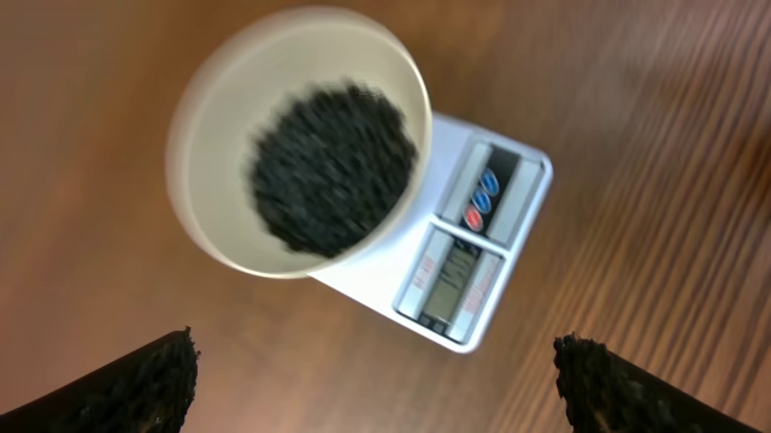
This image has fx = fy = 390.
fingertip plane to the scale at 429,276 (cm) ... 15.8
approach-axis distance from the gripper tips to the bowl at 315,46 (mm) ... 215
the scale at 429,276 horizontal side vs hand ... right
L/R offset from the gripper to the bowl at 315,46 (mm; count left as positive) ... 48
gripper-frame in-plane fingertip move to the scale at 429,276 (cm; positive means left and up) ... -3.0, -8.5
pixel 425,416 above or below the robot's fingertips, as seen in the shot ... below
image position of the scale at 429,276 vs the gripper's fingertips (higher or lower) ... higher
